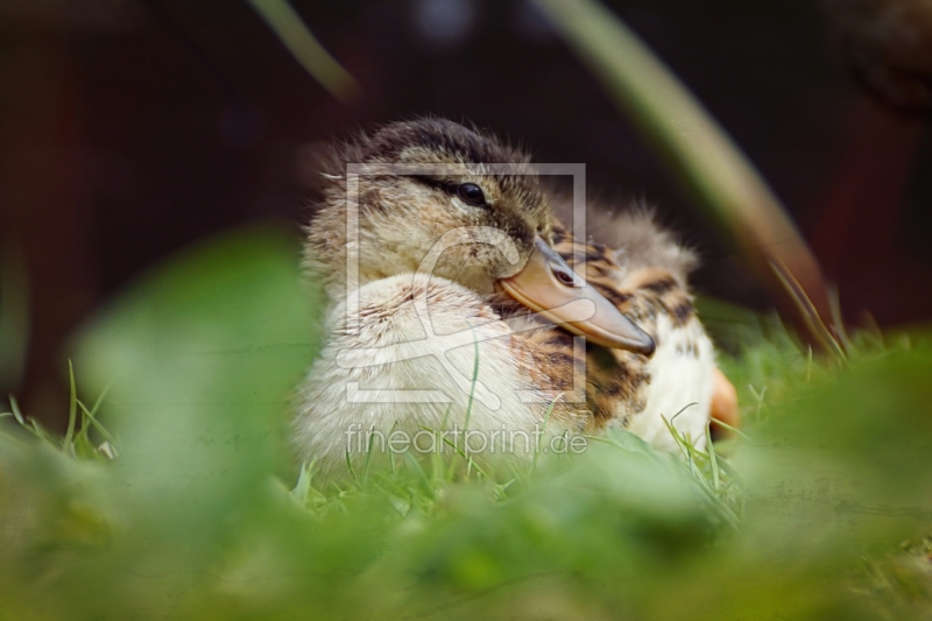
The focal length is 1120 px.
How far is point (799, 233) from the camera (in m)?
0.286
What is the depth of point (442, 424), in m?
0.298
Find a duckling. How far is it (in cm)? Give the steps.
Pixel: (481, 311)
Edge pixels: (306, 252), (712, 392)
Size in pixels = √((712 − 306)² + (392 − 252)²) = 429 px
Actual size ≈ 12.5 cm
Distance = focal length × actual size ÷ size in pixels = 1120 × 12.5 ÷ 429 = 32.6 cm
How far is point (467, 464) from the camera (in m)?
0.295
